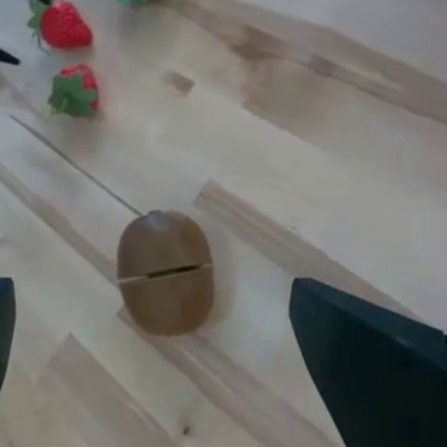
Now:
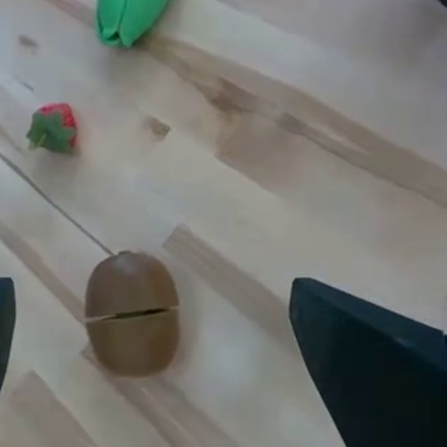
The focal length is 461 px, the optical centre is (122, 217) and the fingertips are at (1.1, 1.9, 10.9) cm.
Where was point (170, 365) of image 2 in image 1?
[205, 322]
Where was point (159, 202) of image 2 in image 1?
[186, 159]
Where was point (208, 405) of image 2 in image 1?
[247, 359]
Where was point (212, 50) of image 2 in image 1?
out of view
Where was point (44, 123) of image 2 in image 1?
[65, 88]
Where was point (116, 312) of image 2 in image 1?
[147, 272]
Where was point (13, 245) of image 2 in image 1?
[42, 212]
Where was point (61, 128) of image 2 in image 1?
[82, 91]
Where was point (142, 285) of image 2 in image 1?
[173, 244]
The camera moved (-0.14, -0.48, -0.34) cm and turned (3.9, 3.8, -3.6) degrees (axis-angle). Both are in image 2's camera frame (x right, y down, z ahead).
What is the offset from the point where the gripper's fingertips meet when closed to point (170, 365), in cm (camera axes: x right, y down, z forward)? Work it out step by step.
Match in image 1: (205, 322)
Lens distortion: small
Corrected for the turn = (205, 322) rotated by (-3.9, -3.8, 3.6) degrees = (167, 359)
Disparity in y = 359 − 365 = -6 px, too small to triangulate
Depth ≈ 25.8 cm
Right of the camera = (x − centre x) × depth / focal length = (170 − 122) × 25.8 / 461 = 2.7 cm
Down from the camera = (y − centre y) × depth / focal length = (365 − 217) × 25.8 / 461 = 8.3 cm
From the fingertips = (right, down, depth) − fingertips = (2.7, 8.3, 25.8) − (1.1, 1.9, 10.9) = (1.6, 6.4, 14.9) cm
Between the fingers? no
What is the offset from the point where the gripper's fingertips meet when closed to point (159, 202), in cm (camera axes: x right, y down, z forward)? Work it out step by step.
Match in image 1: (186, 159)
Lens distortion: small
Corrected for the turn = (186, 159) rotated by (-3.9, -3.8, 3.6) degrees = (157, 194)
Disparity in y = 194 − 202 = -8 px, too small to triangulate
Depth ≈ 28.4 cm
Right of the camera = (x − centre x) × depth / focal length = (159 − 122) × 28.4 / 461 = 2.3 cm
Down from the camera = (y − centre y) × depth / focal length = (202 − 217) × 28.4 / 461 = -0.9 cm
From the fingertips = (right, down, depth) − fingertips = (2.3, -0.9, 28.4) − (1.1, 1.9, 10.9) = (1.2, -2.8, 17.5) cm
Between the fingers? no
